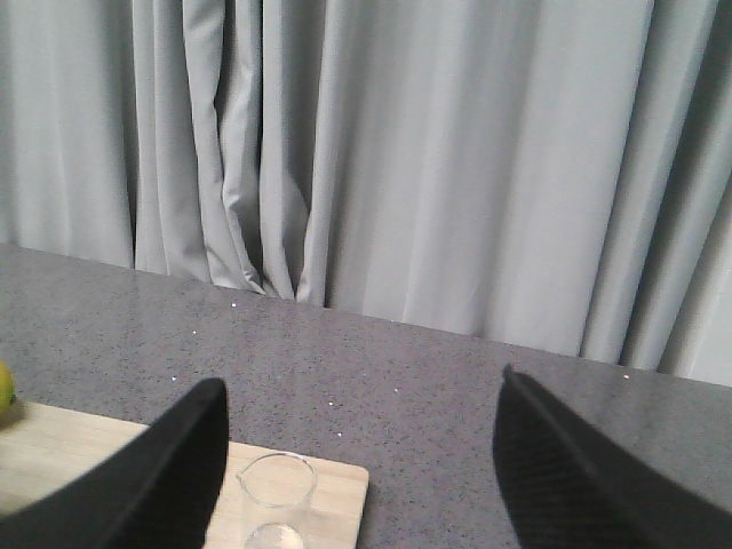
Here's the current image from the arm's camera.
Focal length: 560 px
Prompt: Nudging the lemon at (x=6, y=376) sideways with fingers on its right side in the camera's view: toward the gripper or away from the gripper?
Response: Away from the gripper

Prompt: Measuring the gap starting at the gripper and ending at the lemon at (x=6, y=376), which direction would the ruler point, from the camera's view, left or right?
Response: Left

